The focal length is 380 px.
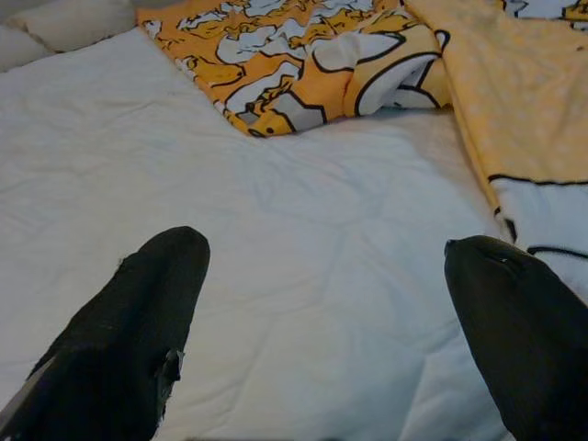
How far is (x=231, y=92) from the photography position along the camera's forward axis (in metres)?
0.595

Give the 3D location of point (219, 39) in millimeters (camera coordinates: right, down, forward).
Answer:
(-168, -389, 800)

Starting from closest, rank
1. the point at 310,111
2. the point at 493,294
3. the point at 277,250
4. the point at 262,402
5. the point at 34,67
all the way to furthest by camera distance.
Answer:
the point at 493,294 → the point at 262,402 → the point at 277,250 → the point at 310,111 → the point at 34,67

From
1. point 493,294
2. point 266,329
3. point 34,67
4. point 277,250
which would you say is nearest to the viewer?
point 493,294

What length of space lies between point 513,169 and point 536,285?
12.47 inches

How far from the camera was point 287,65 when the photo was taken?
599 mm

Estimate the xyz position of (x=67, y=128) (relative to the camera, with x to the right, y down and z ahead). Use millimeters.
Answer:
(-390, -156, 631)

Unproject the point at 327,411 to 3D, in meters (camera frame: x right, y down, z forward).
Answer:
(0.021, 0.134, 0.263)

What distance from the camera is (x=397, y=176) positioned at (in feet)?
1.319

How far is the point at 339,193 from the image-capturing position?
15.68 inches

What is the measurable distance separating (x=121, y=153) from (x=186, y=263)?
51.3cm

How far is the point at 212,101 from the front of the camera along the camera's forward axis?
0.597 metres

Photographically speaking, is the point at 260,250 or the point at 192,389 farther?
the point at 260,250

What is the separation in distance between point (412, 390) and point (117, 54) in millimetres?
937

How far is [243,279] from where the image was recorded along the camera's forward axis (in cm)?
33.8

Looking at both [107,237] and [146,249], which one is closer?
[146,249]

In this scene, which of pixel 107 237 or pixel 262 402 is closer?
pixel 262 402

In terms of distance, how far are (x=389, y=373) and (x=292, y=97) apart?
37.0 centimetres

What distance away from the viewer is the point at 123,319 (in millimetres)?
62

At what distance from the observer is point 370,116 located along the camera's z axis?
1.615 feet

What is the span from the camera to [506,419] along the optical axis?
0.245ft

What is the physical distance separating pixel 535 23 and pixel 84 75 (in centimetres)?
84.1

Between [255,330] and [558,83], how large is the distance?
1.326ft
